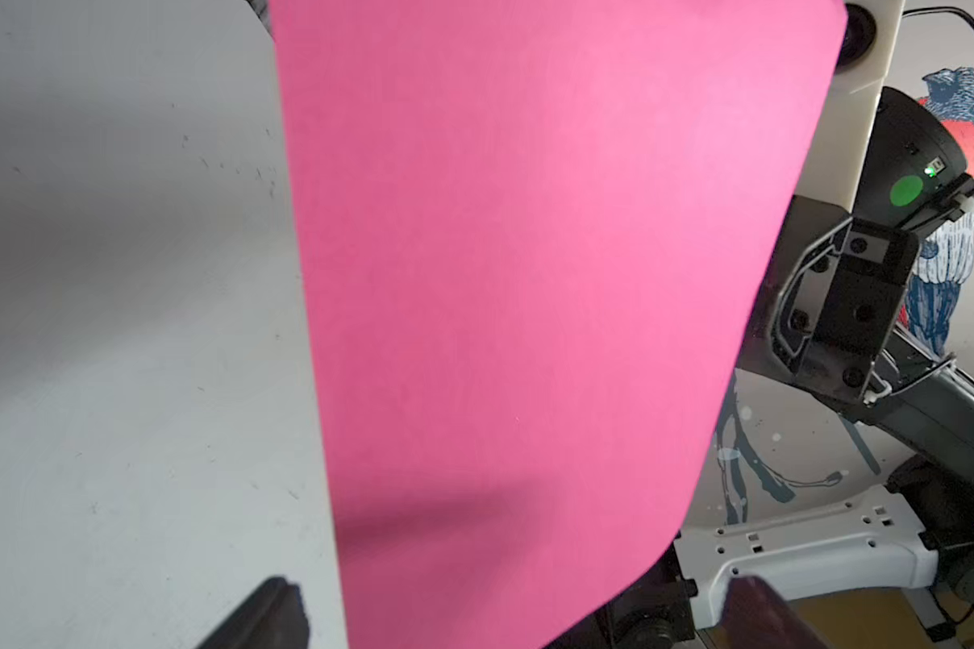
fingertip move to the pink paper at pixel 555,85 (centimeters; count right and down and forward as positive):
(0.5, -7.8, 1.6)
